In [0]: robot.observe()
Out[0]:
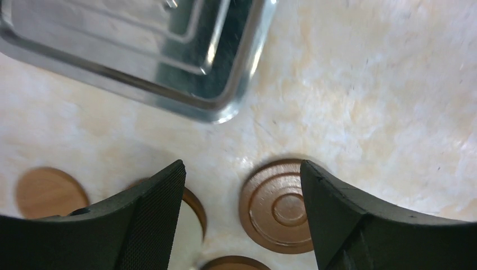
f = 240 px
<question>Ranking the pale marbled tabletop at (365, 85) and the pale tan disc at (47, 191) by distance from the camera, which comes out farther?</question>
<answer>pale tan disc</answer>
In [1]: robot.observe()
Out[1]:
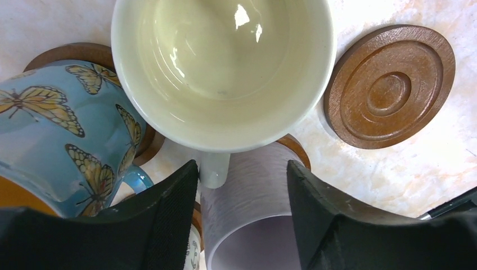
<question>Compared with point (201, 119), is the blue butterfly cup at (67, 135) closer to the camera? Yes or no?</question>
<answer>yes</answer>
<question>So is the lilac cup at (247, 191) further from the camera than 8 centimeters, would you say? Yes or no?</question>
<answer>yes</answer>
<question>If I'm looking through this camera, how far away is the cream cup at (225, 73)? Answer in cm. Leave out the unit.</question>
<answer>18.2</answer>
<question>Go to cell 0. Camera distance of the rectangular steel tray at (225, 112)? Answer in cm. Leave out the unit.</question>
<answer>23.7</answer>
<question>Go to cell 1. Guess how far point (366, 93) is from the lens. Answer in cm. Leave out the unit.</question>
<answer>20.9</answer>
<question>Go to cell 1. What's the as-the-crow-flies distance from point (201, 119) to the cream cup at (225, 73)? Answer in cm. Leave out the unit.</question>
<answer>6.3</answer>
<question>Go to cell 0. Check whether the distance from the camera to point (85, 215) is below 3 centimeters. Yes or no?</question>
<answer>no</answer>
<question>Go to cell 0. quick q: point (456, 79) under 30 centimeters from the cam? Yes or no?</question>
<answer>yes</answer>
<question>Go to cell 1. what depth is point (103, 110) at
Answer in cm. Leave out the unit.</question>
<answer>13.8</answer>
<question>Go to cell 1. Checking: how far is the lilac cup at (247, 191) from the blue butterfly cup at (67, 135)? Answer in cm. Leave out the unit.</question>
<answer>10.7</answer>
